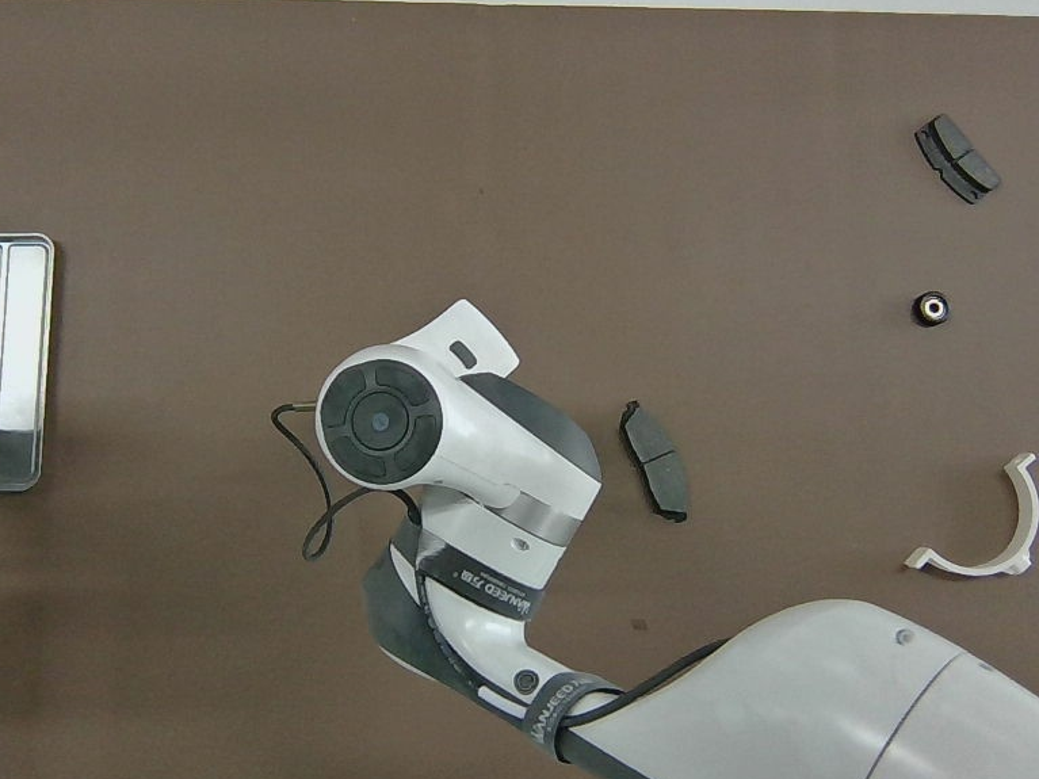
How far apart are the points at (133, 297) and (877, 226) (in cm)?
71.9
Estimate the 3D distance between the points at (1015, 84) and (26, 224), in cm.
98.2
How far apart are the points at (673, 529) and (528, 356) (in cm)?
20.9
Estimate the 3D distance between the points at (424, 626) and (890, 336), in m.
0.576
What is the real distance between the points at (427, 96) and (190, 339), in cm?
33.2
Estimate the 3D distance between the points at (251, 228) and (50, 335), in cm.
21.1
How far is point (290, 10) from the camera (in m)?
0.927
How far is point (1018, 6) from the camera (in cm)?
93.5
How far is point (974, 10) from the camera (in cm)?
93.4
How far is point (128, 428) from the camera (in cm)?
86.5
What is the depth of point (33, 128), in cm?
90.4
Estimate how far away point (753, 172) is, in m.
0.905
